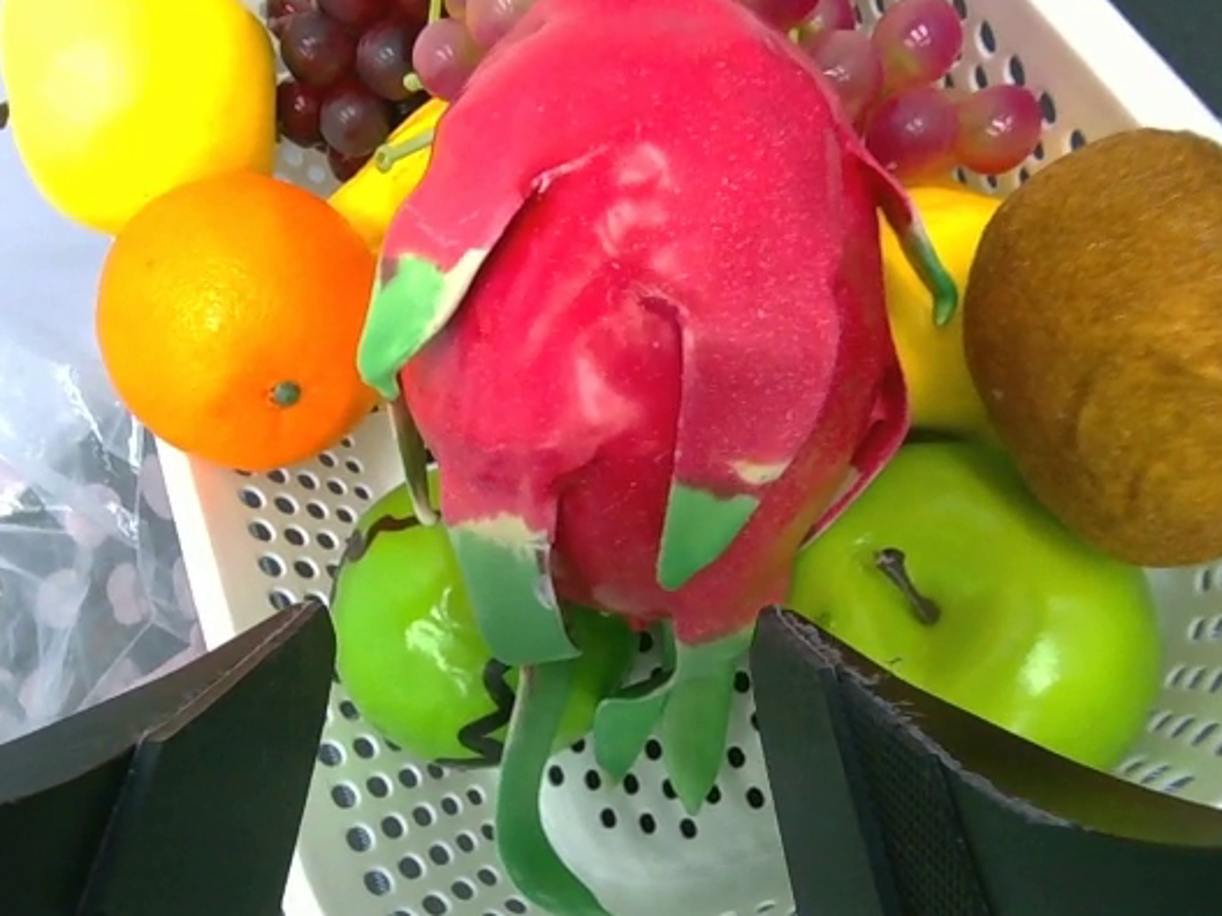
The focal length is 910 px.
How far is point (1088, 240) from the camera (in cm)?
13.2
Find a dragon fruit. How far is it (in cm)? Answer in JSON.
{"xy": [627, 332], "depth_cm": 13.2}
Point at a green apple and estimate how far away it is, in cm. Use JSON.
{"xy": [947, 576], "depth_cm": 17.0}
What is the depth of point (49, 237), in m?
0.358
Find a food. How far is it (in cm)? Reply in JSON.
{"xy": [1132, 277], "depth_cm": 12.7}
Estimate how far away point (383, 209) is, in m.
0.254
